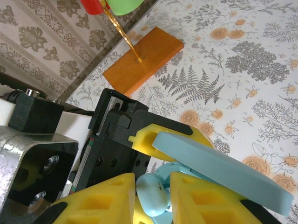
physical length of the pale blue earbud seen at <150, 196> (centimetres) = 2
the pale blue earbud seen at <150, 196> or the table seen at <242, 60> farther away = table
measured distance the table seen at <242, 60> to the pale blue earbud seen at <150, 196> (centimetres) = 39
